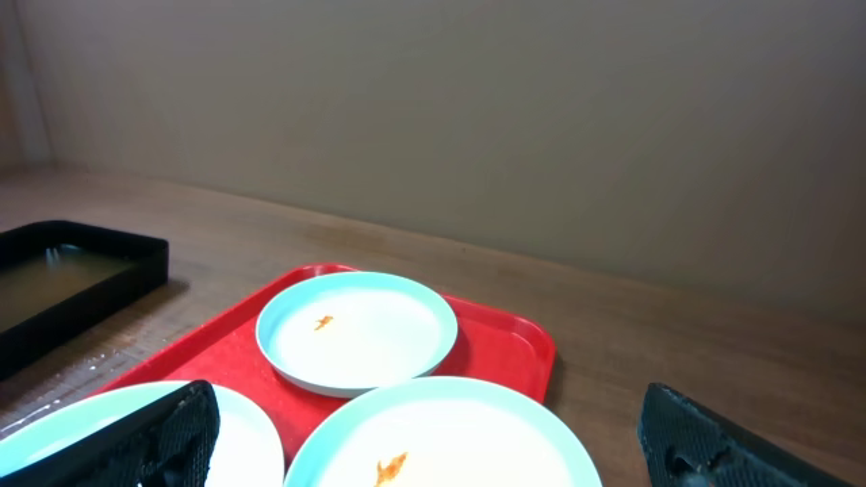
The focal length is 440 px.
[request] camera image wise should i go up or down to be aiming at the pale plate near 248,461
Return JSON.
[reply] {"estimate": "down"}
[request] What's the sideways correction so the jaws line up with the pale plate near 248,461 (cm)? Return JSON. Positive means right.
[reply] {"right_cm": -11.7}
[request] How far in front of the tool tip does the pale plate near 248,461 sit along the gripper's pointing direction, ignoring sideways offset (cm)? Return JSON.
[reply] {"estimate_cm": 12.3}
